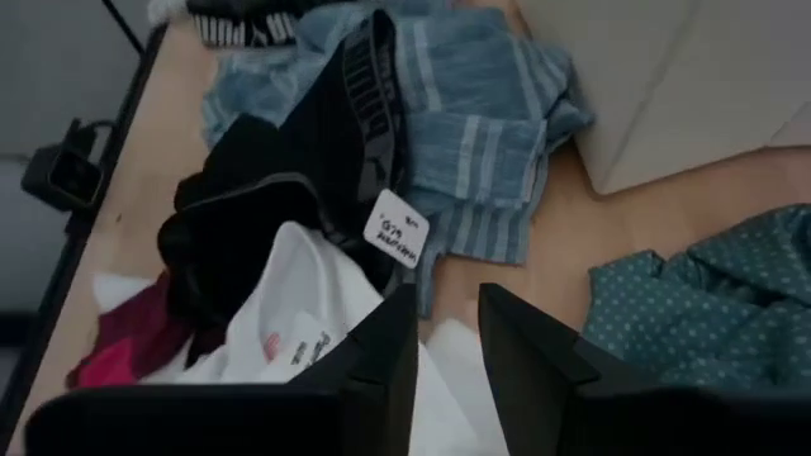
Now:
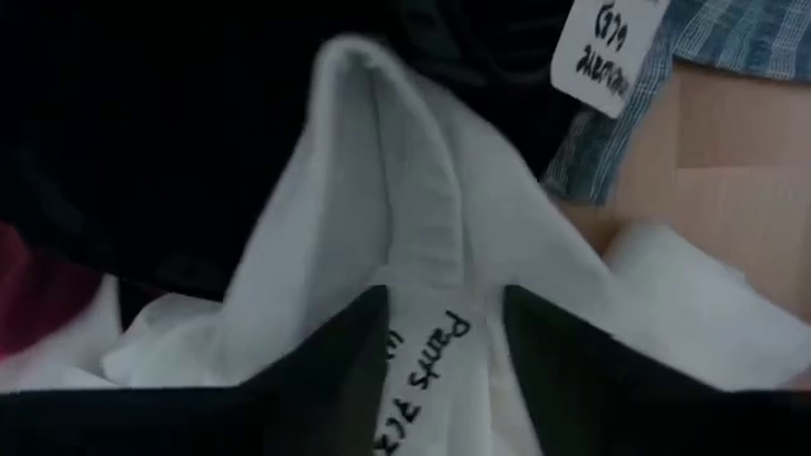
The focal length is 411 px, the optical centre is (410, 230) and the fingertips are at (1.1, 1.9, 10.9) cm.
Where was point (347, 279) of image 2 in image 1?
[286, 319]
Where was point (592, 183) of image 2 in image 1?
[422, 305]
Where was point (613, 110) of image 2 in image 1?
[410, 264]
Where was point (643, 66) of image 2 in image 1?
[423, 250]
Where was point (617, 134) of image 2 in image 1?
[424, 280]
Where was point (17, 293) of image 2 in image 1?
[144, 344]
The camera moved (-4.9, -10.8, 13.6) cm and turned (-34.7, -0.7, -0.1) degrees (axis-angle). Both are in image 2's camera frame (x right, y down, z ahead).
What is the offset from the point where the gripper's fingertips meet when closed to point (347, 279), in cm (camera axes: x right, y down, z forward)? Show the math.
Same point in image 1: (286, 319)
Lens distortion: small
Corrected for the turn = (286, 319) rotated by (34.7, 0.7, 0.1) degrees = (285, 60)
Shift in y = 60 - 279 = -219 px
Pixels from centre = 60 - 230 = -170 px
Depth = (focal length * move down - pixels from centre * move ahead) / shift = (411 * (-10.8) - (-170) * 13.6) / (-219) = (-4438.8 - (-2312)) / (-219) = -2126.8 / (-219) = 9.7 cm
Right of the camera = (x - centre x) * depth / focal length = (347 - 410) * 9.7 / 411 = -1.5 cm
Down from the camera = (y - centre y) * depth / focal length = (279 - 230) * 9.7 / 411 = 1.2 cm
From the fingertips = (right, down, depth) - fingertips = (-1.5, 1.2, 9.7) - (1.1, 1.9, 10.9) = (-2.6, -0.7, -1.2) cm
Would closing now pinch that exact spot? maybe
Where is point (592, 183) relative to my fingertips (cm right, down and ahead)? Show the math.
Same point in image 1: (422, 305)
Lens distortion: small
Corrected for the turn = (422, 305) rotated by (34.7, 0.7, 0.1) degrees = (428, 44)
Shift in x = 428 - 592 = -164 px
Pixels from centre = 428 - 410 = 18 px
Depth = (focal length * move right - pixels from centre * move ahead) / shift = (411 * (-4.9) - 18 * 13.6) / (-164) = (-2013.9 - 244.8) / (-164) = -2258.7 / (-164) = 13.8 cm
Right of the camera = (x - centre x) * depth / focal length = (592 - 410) * 13.8 / 411 = 6.1 cm
Down from the camera = (y - centre y) * depth / focal length = (183 - 230) * 13.8 / 411 = -1.6 cm
From the fingertips = (right, down, depth) - fingertips = (6.1, -1.6, 13.8) - (1.1, 1.9, 10.9) = (5.0, -3.5, 2.9) cm
Would closing now pinch that exact spot? no
